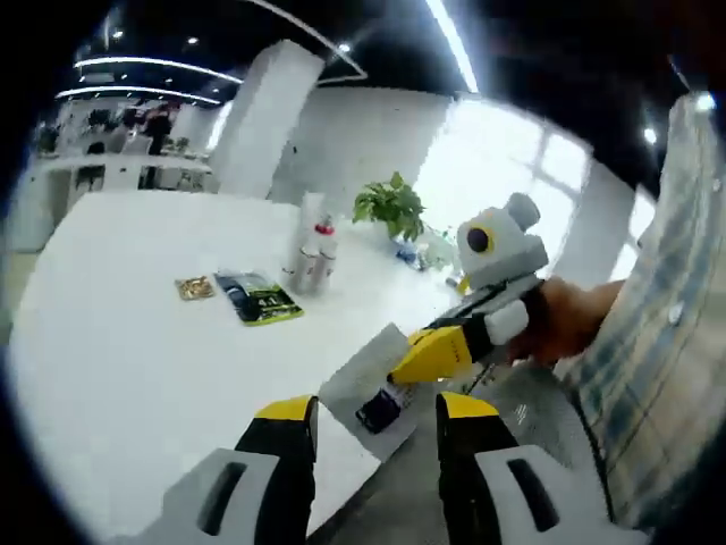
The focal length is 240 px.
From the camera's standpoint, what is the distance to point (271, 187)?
11.248 ft

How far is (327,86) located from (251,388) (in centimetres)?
424.8

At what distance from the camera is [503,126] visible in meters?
1.961

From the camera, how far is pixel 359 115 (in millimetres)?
2668

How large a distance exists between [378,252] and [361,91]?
3078 millimetres

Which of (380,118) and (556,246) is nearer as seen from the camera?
(556,246)

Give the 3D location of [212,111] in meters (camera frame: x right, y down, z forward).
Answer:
(-3.847, -4.165, 3.538)

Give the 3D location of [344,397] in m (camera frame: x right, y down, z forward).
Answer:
(-0.016, 0.060, 0.120)

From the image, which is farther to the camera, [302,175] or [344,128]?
[302,175]

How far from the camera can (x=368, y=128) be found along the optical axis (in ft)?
8.698

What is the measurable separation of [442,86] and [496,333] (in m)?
3.330

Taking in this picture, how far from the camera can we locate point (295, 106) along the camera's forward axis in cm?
217.1

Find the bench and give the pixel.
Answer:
(125,341)

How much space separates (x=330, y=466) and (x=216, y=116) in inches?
257.72

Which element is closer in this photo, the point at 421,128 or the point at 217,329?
the point at 217,329

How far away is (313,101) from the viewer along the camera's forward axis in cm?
291.6

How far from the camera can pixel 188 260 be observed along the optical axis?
362 millimetres

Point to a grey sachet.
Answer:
[380, 392]

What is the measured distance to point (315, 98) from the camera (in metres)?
2.896
